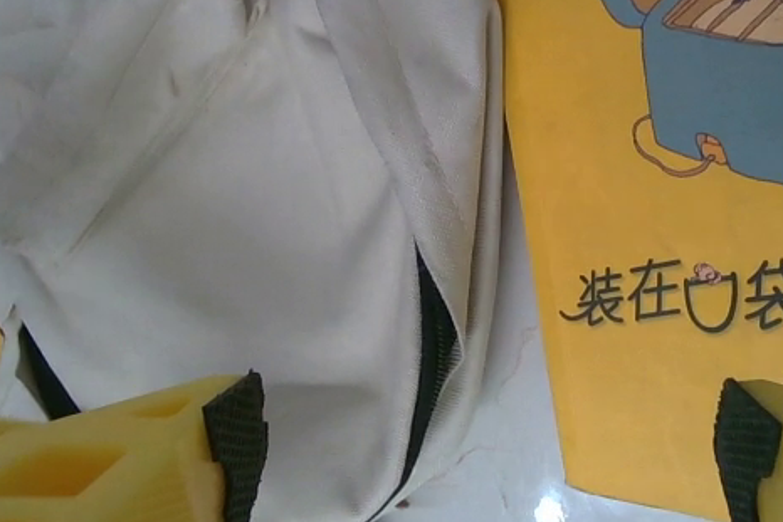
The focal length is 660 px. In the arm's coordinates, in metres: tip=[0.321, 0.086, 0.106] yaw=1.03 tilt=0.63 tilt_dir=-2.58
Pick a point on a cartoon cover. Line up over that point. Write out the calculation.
Cartoon cover: pixel (755, 106)
Spot straight below the gripper: (667, 263)
Offset right in the picture: about 0.017 m
Offset up in the picture: about 0.038 m
Picture right, in the arm's axes = (cos(yaw), sin(yaw)) = (cos(1.03), sin(1.03)) = (0.515, 0.857)
Picture up, in the arm's axes = (-sin(yaw), cos(yaw)) = (-0.857, 0.515)
Move = offset right * picture right + offset up * picture up = 0.017 * (0.515, 0.857) + 0.038 * (-0.857, 0.515) = (-0.024, 0.034) m
New position = tip + move = (0.321, 0.086) + (-0.024, 0.034) = (0.297, 0.120) m
Distance to move = sqrt((-0.024)^2 + 0.034^2) = 0.042 m
Lined up already (within 0.02 m)? 0.042 >= 0.02, so no
